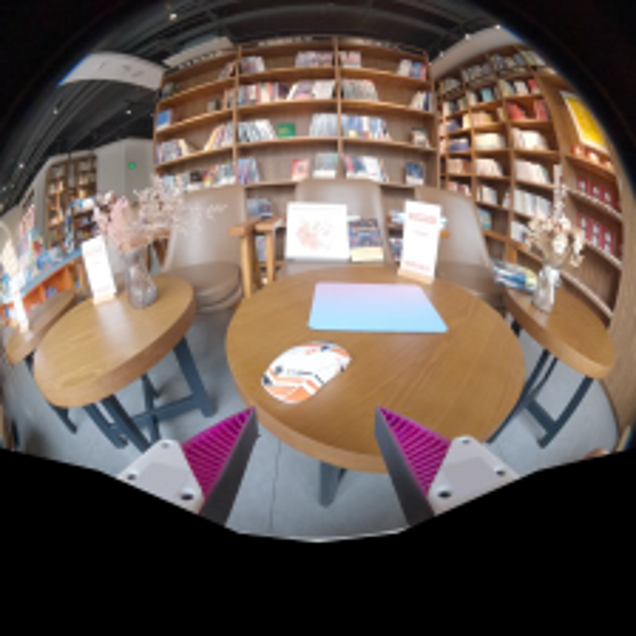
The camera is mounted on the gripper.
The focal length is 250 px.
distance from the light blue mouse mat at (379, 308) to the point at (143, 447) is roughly 67.3 cm
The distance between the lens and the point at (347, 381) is 32.6 cm.
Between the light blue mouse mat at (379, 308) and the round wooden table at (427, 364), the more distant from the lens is the light blue mouse mat.
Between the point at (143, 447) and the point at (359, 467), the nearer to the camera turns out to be the point at (359, 467).
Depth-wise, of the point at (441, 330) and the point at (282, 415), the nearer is the point at (282, 415).
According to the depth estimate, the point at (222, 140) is 156.2 cm from the camera.
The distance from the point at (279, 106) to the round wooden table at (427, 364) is 218.5 cm.
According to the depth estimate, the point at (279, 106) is 146.5 cm from the camera.
